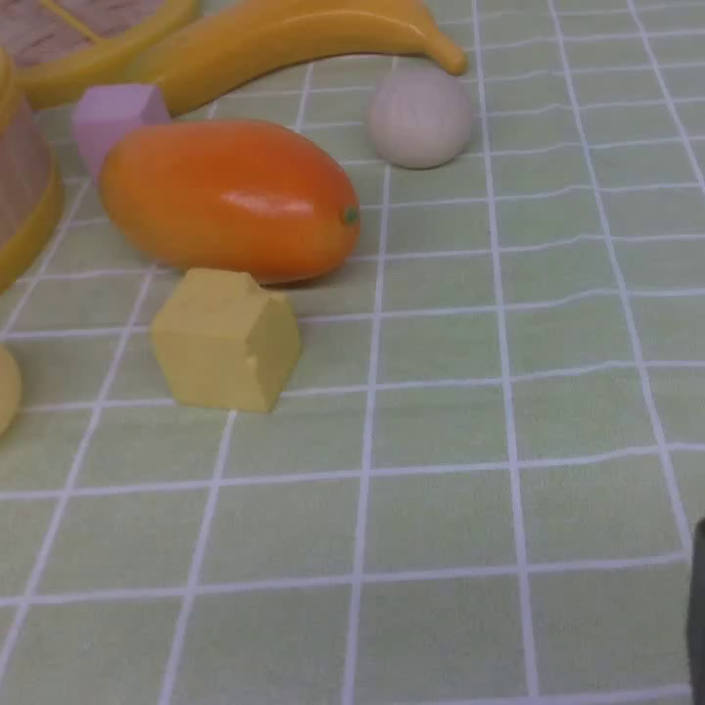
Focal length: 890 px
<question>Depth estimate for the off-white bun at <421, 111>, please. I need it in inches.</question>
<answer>16.1</answer>
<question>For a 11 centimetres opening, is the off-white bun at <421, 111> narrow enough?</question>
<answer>Yep.</answer>
